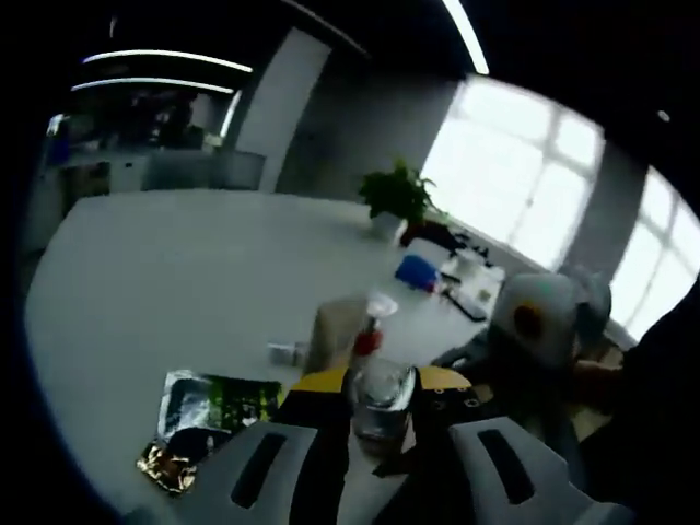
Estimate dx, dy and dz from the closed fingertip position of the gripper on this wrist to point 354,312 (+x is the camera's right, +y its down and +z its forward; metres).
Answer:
(-0.011, -0.018, 0.049)

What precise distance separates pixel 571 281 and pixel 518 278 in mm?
44

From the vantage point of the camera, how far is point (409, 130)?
84.52 inches

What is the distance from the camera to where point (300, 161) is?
2.835 meters

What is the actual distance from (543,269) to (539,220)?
1.466 feet

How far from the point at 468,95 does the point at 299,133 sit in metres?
2.259

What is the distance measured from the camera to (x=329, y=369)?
6.80 inches

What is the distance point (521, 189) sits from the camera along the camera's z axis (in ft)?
5.670

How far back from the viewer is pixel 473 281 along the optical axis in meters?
0.939

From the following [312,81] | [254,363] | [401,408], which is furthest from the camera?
[312,81]

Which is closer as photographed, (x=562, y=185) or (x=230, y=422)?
(x=230, y=422)

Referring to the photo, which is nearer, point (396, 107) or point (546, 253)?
point (546, 253)

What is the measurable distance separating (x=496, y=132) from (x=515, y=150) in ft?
0.852

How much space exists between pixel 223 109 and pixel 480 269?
16.609 ft

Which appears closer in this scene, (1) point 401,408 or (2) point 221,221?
(1) point 401,408

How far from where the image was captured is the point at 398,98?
2.117 m

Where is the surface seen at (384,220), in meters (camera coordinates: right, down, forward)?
(0.052, -0.212, 0.986)

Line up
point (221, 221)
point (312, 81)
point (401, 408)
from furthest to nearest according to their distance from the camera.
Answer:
point (312, 81)
point (221, 221)
point (401, 408)

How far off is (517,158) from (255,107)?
2696 millimetres

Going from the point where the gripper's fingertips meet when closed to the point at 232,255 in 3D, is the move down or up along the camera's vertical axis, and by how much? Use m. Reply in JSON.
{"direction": "up", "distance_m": 0.084}

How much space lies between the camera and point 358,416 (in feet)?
0.285

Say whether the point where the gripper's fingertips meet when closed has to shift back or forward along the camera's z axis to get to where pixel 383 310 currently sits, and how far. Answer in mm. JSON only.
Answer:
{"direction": "forward", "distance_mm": 83}

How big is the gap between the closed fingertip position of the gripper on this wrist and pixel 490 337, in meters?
0.107

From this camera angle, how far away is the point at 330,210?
1197mm

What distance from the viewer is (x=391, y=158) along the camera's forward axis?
7.572ft

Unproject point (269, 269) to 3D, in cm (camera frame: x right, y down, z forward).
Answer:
(-23.2, 0.0, 48.8)

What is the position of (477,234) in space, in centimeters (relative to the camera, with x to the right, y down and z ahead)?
(98.2, -32.7, 200.3)
